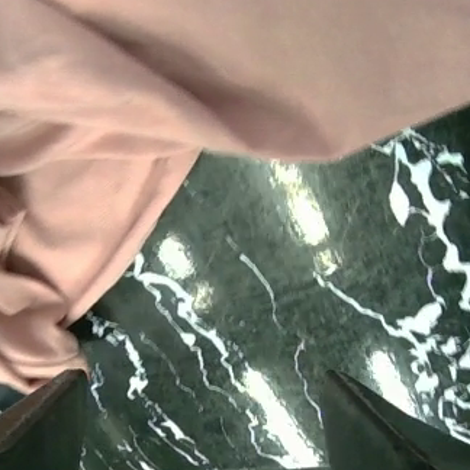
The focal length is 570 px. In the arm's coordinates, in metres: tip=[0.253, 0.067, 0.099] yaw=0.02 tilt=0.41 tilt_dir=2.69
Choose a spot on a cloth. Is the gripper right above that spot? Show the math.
Cloth: at (15, 108)
Spot straight below the gripper: (294, 209)
Offset right in the image ≈ -0.083 m
Offset up in the image ≈ 0.046 m
Image right, in the arm's axes = (cos(yaw), sin(yaw)) = (cos(0.02), sin(0.02)) = (1.000, 0.020)
Image up, in the arm's axes = (-sin(yaw), cos(yaw)) = (-0.020, 1.000)
Move = offset right * image right + offset up * image up = -0.083 * (1.000, 0.020) + 0.046 * (-0.020, 1.000) = (-0.084, 0.044) m
Goal = tip + move = (0.253, 0.067) + (-0.084, 0.044) = (0.169, 0.111) m
Distance to move = sqrt((-0.084)^2 + 0.044^2) = 0.095 m
Lined up (within 0.02 m)? 0.095 >= 0.02, so no
